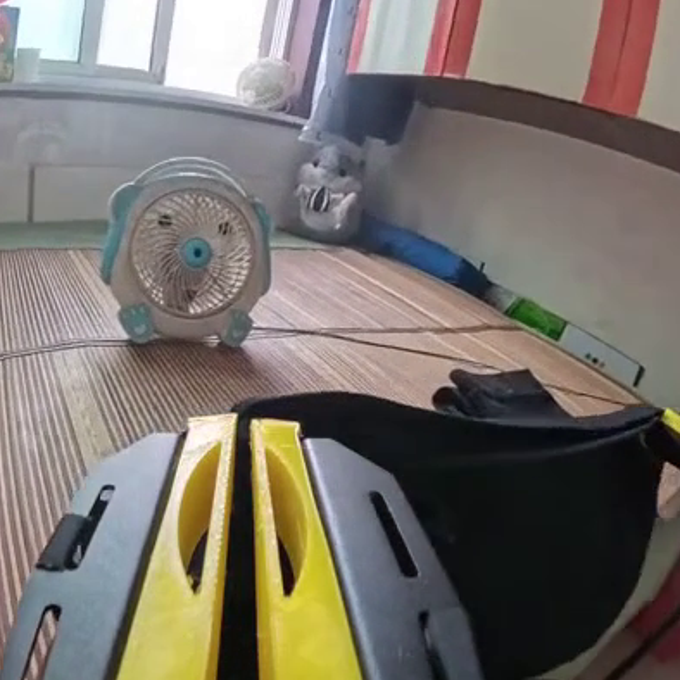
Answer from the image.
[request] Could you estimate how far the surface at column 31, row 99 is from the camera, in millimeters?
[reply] about 1475 millimeters
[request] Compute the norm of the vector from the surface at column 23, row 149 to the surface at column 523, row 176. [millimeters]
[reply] about 1923 millimeters
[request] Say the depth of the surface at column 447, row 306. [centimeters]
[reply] about 166.5 centimeters
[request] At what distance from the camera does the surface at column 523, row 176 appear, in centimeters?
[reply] about 191.9 centimeters
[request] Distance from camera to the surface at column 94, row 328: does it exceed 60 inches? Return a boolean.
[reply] false
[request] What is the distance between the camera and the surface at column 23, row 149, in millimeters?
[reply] about 1515 millimeters
